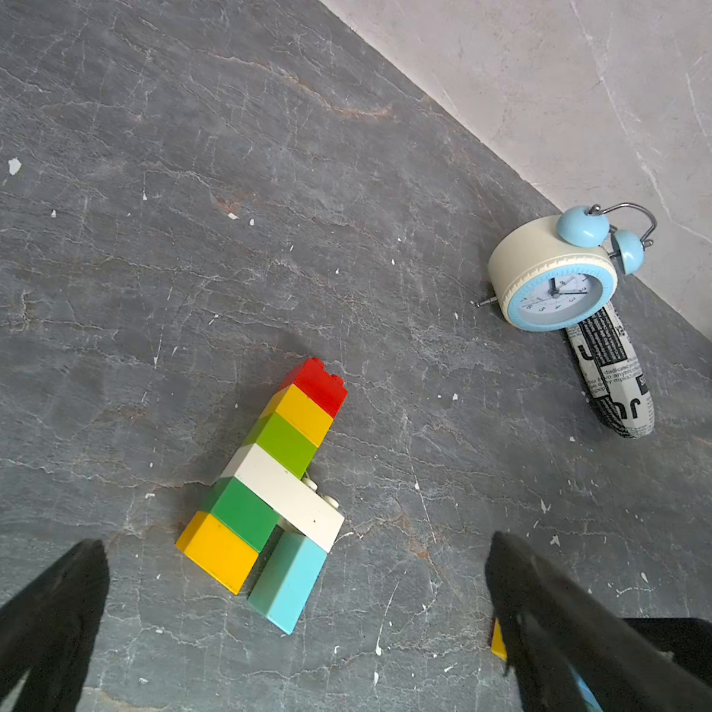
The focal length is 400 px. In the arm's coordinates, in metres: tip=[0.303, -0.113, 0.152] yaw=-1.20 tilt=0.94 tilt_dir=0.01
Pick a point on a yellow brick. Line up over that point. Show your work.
Yellow brick: pixel (210, 544)
Where the gripper would land: (198, 541)
Gap right in the picture ≈ 0.006 m
Gap up in the picture ≈ -0.001 m
Picture right, in the arm's axes = (cos(yaw), sin(yaw)) = (cos(-1.20), sin(-1.20)) = (0.362, -0.932)
Picture up, in the arm's axes = (-sin(yaw), cos(yaw)) = (0.932, 0.362)
Move = gap right × picture right + gap up × picture up = 0.006 × (0.362, -0.932) + (-0.001) × (0.932, 0.362) = (0.001, -0.006) m
Goal = tip + move = (0.303, -0.113) + (0.001, -0.006) = (0.304, -0.119) m
Length of the move = √(0.001² + (-0.006)²) = 0.006 m
Lined up already (within 0.02 m)? 0.006 < 0.02, so yes
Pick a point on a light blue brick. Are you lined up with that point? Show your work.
Light blue brick: pixel (289, 574)
Where the gripper would land: (198, 541)
Gap right in the picture ≈ 0.046 m
Gap up in the picture ≈ -0.015 m
Picture right, in the arm's axes = (cos(yaw), sin(yaw)) = (cos(-1.20), sin(-1.20)) = (0.362, -0.932)
Picture up, in the arm's axes = (-sin(yaw), cos(yaw)) = (0.932, 0.362)
Move = gap right × picture right + gap up × picture up = 0.046 × (0.362, -0.932) + (-0.015) × (0.932, 0.362) = (0.003, -0.048) m
Goal = tip + move = (0.303, -0.113) + (0.003, -0.048) = (0.306, -0.161) m
Length of the move = √(0.003² + (-0.048)²) = 0.048 m
Lined up (within 0.02 m)? 0.048 ≥ 0.02, so no
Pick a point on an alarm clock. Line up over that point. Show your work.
Alarm clock: pixel (550, 268)
Where the gripper would land: (198, 541)
Gap right in the picture ≈ 0.239 m
Gap up in the picture ≈ 0.171 m
Picture right, in the arm's axes = (cos(yaw), sin(yaw)) = (cos(-1.20), sin(-1.20)) = (0.362, -0.932)
Picture up, in the arm's axes = (-sin(yaw), cos(yaw)) = (0.932, 0.362)
Move = gap right × picture right + gap up × picture up = 0.239 × (0.362, -0.932) + 0.171 × (0.932, 0.362) = (0.246, -0.161) m
Goal = tip + move = (0.303, -0.113) + (0.246, -0.161) = (0.549, -0.274) m
Length of the move = √(0.246² + (-0.161)²) = 0.294 m
Lined up already (within 0.02 m)? 0.294 ≥ 0.02, so no
